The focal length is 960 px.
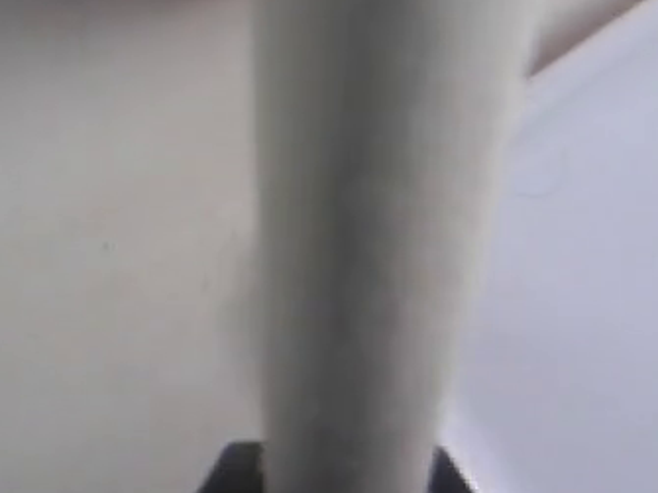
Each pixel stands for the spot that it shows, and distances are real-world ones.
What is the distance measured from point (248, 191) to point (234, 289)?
0.023m

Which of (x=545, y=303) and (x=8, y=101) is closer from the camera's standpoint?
(x=8, y=101)

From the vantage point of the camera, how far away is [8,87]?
21.3 cm

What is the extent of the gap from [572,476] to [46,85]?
15.9 centimetres

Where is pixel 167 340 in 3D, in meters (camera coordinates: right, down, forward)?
(-0.038, 0.022, 0.226)

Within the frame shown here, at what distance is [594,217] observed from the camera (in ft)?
0.775

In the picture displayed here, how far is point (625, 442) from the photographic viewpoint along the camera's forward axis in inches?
9.75

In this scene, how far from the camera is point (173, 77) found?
21.8 cm

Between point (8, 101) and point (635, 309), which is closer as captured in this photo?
point (8, 101)

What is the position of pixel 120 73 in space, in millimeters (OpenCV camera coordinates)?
(-46, -38, 216)

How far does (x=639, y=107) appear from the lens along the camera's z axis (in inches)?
9.14

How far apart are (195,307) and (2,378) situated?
0.151 ft

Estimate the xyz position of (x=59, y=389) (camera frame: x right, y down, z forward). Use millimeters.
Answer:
(-62, 33, 224)

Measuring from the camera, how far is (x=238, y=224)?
22.5 cm

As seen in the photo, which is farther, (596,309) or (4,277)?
(596,309)

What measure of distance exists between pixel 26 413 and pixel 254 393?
2.06 inches

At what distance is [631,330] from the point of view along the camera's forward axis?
243 millimetres

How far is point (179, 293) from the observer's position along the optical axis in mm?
225

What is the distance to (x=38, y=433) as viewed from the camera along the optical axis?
0.737 feet

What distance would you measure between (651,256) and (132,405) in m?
0.132

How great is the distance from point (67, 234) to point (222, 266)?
0.036 m
